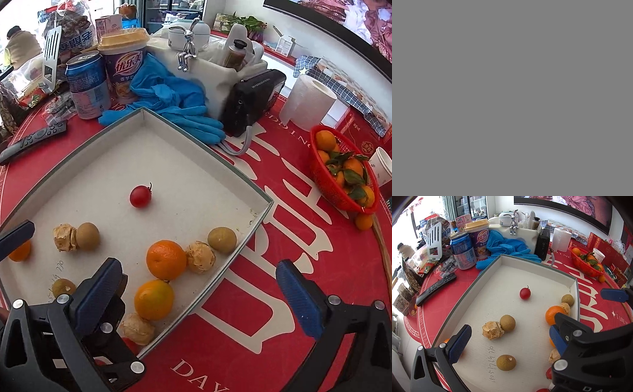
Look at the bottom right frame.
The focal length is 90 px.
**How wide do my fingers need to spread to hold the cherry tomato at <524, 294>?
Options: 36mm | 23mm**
23mm

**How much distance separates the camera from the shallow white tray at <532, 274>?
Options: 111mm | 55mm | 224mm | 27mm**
224mm

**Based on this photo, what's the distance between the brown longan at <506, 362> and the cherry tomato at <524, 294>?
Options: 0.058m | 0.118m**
0.118m

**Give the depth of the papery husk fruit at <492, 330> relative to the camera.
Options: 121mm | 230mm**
121mm

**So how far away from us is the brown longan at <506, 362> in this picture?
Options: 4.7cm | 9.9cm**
9.9cm

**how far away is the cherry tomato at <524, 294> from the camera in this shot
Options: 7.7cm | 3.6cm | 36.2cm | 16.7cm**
16.7cm

